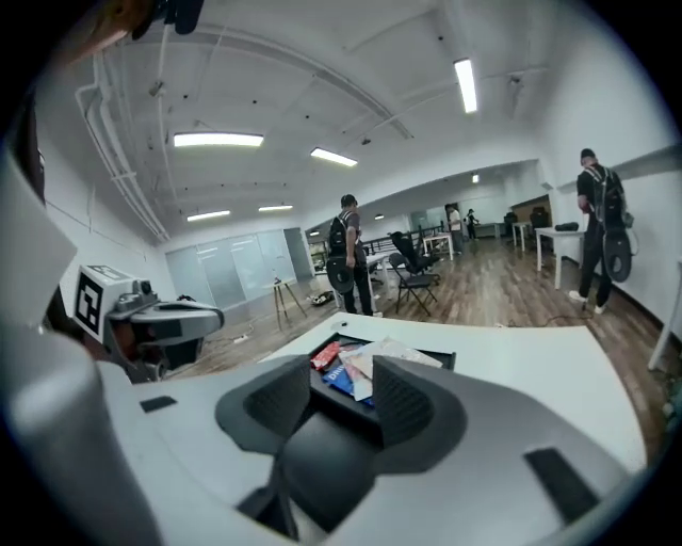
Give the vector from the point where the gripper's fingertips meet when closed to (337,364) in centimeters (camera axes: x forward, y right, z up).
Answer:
(15.4, -0.3, -10.0)

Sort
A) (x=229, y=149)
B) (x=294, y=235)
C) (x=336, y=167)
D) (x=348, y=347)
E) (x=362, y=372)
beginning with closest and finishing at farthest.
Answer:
(x=362, y=372) < (x=348, y=347) < (x=229, y=149) < (x=336, y=167) < (x=294, y=235)

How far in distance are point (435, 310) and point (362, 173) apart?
13.894 feet

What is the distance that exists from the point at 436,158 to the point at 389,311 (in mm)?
3658

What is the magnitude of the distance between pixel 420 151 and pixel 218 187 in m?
5.42

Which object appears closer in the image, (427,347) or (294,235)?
(427,347)

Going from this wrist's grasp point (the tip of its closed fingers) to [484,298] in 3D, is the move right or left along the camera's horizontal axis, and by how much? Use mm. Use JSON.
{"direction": "right", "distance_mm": 1882}

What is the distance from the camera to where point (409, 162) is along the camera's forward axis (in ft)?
11.01

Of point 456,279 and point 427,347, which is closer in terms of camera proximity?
point 427,347

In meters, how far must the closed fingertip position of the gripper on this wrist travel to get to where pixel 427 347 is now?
0.34

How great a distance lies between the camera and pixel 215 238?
4323 millimetres

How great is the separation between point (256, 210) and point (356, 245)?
5.16m

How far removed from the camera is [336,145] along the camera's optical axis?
3346 mm

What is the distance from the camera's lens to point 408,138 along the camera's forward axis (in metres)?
3.07

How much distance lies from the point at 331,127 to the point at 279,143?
1182mm

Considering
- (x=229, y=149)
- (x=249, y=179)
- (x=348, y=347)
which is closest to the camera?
(x=348, y=347)

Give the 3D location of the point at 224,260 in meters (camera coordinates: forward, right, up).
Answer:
(4.511, -3.840, 0.513)

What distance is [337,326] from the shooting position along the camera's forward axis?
55.4cm

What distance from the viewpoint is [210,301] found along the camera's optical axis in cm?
411.2

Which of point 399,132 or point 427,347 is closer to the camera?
point 427,347

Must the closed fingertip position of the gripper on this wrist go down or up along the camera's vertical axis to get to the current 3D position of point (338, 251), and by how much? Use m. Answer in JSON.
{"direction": "up", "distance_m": 0.344}

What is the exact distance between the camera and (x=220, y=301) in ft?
14.19

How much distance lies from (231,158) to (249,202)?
232.5cm

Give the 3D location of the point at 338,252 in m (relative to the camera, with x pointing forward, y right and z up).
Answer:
(1.835, -0.054, 0.280)

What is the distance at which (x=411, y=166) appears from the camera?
3.36 m

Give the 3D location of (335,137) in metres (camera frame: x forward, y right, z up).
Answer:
(3.014, -0.182, 3.204)

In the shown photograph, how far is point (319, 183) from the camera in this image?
5361 mm
